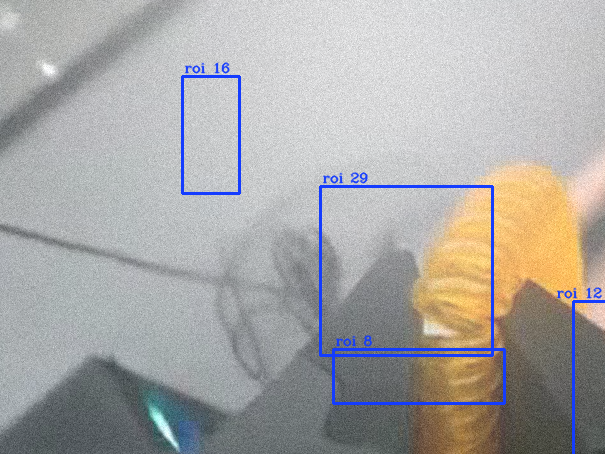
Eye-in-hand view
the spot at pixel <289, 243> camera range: 139.7cm.
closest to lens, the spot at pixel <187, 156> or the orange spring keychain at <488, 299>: The orange spring keychain at <488, 299>.
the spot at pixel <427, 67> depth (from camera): 145.2cm.
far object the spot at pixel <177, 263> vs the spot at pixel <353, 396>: The spot at pixel <177, 263>.
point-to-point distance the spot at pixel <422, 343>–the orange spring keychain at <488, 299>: 0.8cm.
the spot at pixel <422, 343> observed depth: 8.7cm.
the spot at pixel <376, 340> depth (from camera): 7.9cm.
